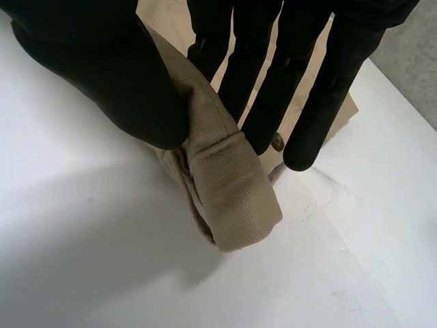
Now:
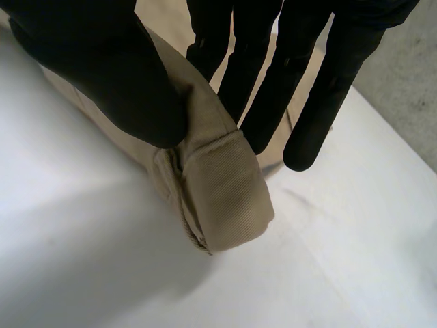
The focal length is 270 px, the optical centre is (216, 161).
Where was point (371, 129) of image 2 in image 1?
[396, 111]
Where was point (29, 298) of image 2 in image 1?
[72, 251]
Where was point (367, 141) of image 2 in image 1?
[391, 123]
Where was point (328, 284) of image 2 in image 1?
[351, 258]
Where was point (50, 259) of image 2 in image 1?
[89, 217]
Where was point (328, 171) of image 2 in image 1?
[352, 150]
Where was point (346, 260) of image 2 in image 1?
[369, 237]
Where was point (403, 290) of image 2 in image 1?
[426, 270]
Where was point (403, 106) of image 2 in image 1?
[430, 88]
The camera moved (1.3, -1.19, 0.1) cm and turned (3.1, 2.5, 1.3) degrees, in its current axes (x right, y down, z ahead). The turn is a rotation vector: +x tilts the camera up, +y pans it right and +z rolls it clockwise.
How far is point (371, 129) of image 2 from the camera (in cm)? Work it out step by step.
Match in image 1: (396, 111)
Lens distortion: small
Corrected for the turn = (396, 111) rotated by (-3.1, -2.5, -1.3) degrees = (377, 123)
Disparity in x = 377 - 371 = 6 px, too small to triangulate
Depth ≈ 54.4 cm
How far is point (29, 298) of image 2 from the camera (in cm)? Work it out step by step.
Match in image 1: (72, 251)
Lens distortion: small
Corrected for the turn = (72, 251) rotated by (-3.1, -2.5, -1.3) degrees = (56, 274)
Disparity in x = 56 - 29 = 27 px
Pixels from centre = 56 - 216 = -160 px
Depth = (focal length × move right - pixels from centre × move ahead) / disparity = (270 × 1.3 - (-160) × 0.1) / 27 = (351 - (-16)) / 27 = 367 / 27 = 13.6 cm
